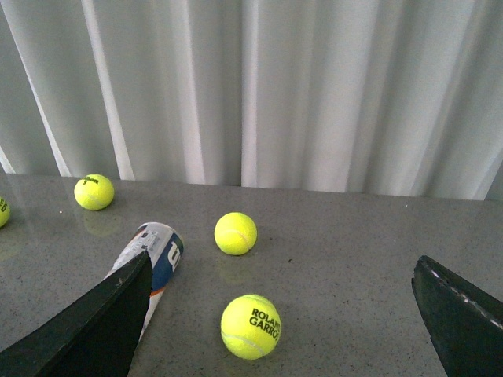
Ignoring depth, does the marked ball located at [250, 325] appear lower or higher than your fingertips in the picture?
Lower.
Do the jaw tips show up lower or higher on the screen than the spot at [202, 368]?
Higher.
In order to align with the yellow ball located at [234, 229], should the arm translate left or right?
Left.
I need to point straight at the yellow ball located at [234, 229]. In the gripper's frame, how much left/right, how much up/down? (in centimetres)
Left by 3.5 centimetres; down by 21.9 centimetres.
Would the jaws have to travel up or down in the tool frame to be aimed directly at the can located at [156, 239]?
Down.
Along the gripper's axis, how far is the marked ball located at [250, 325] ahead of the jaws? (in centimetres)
13.9 centimetres.
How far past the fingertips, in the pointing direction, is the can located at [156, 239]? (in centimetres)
26.0 centimetres.
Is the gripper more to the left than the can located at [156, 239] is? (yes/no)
No.
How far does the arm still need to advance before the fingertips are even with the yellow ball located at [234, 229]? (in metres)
0.310 metres.
